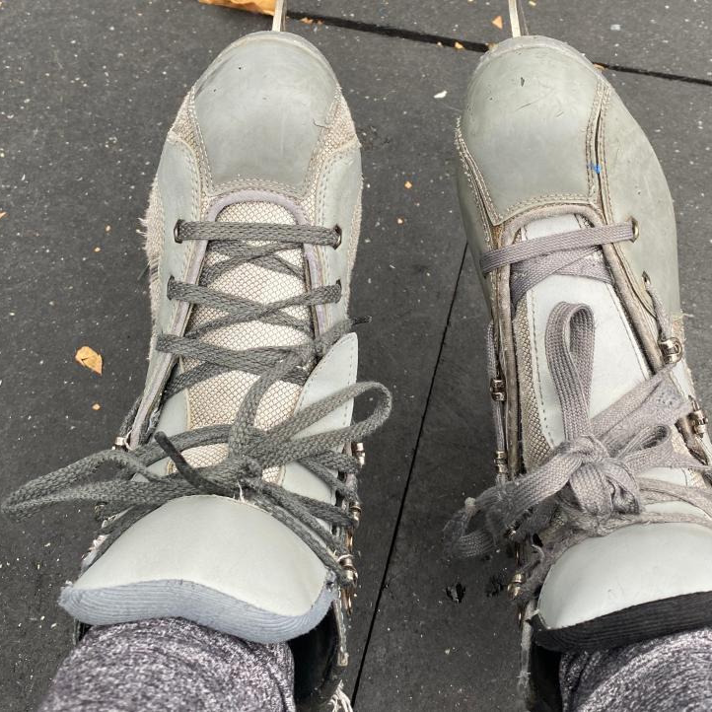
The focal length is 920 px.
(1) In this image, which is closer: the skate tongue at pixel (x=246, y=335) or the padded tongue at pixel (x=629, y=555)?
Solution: The padded tongue.
